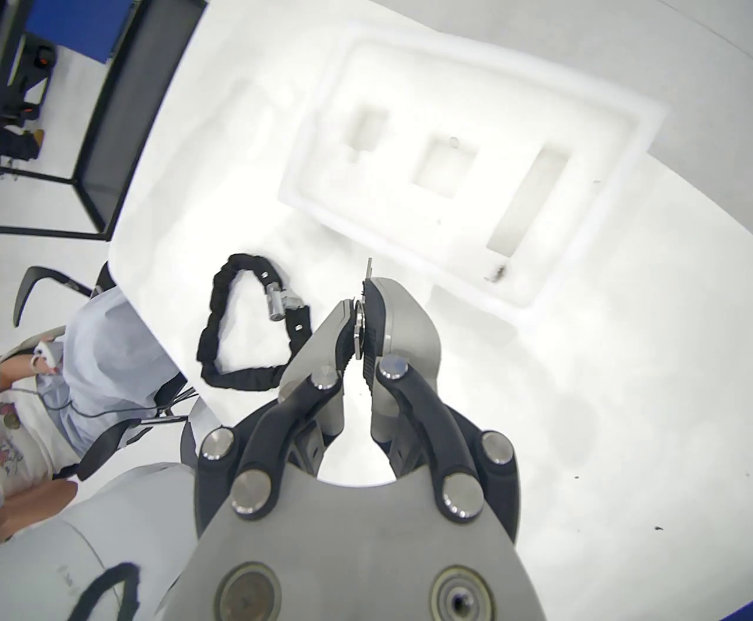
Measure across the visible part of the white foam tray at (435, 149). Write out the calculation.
Physical span ≈ 20.0 cm
Edge pixels: (410, 265), (515, 52)
Span in the image = √((515 − 410)² + (265 − 52)²) = 237 px
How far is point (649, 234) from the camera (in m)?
0.230
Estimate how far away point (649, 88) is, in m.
0.645
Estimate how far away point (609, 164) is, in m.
0.212
